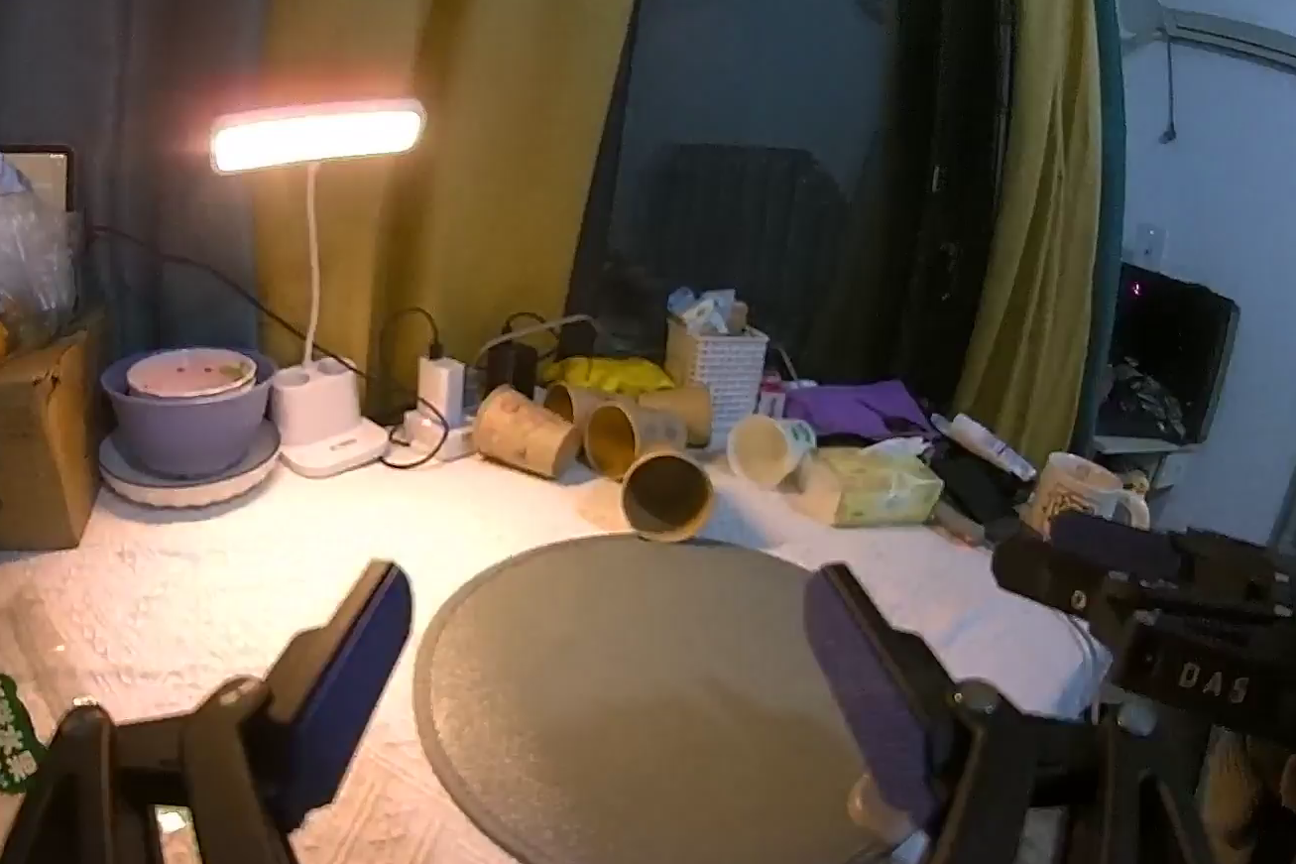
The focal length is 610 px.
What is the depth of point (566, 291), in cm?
67.5
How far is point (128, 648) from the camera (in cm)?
25.0
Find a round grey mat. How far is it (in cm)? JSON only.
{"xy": [647, 725], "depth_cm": 29.0}
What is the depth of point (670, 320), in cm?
73.4
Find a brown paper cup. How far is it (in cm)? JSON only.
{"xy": [665, 494], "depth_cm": 48.2}
